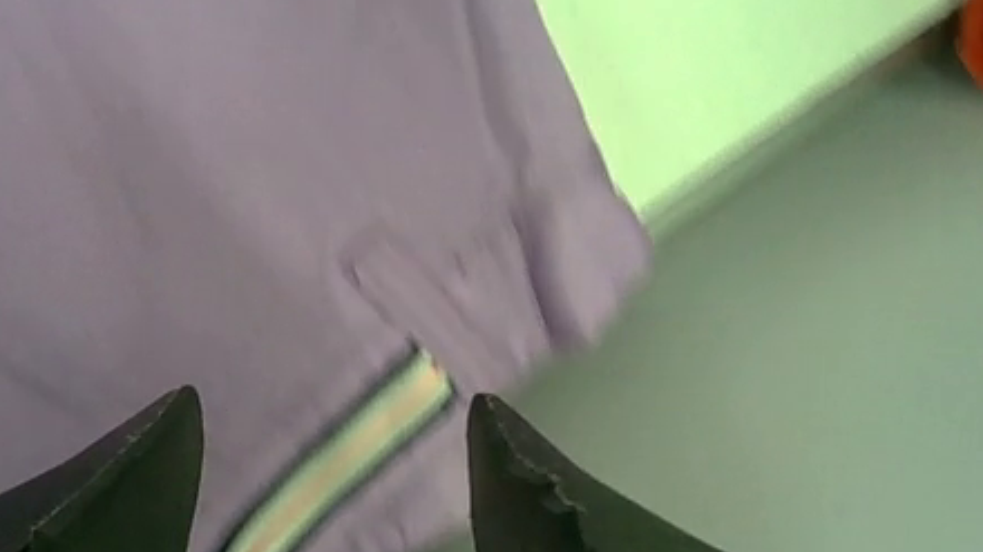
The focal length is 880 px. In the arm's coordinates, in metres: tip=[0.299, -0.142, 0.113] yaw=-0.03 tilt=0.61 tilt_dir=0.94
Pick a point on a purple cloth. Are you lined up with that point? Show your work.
Purple cloth: pixel (88, 90)
Going straight down, the gripper lands at: (212, 246)
Error right in the image ≈ -0.028 m
Error up in the image ≈ 0.042 m
Image right, in the arm's axes = (cos(yaw), sin(yaw)) = (cos(-0.03), sin(-0.03)) = (1.000, -0.030)
Image up, in the arm's axes = (-sin(yaw), cos(yaw)) = (0.030, 1.000)
Move = error right × image right + error up × image up = -0.028 × (1.000, -0.030) + 0.042 × (0.030, 1.000) = (-0.027, 0.043) m
Goal = tip + move = (0.299, -0.142) + (-0.027, 0.043) = (0.272, -0.099) m
Length of the move = √((-0.027)² + 0.043²) = 0.051 m
Lined up (within 0.02 m)? 0.051 ≥ 0.02, so no
